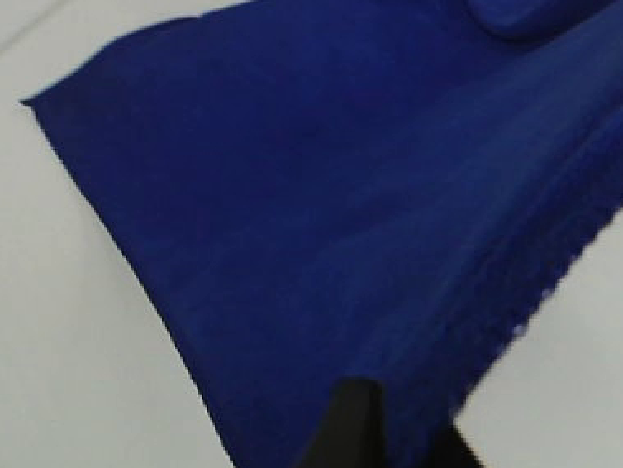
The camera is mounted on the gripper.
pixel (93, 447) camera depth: 49.9 cm
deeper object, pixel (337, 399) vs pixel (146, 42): pixel (146, 42)
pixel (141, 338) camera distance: 51.2 cm
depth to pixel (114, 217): 52.4 cm
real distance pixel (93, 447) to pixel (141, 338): 6.8 cm
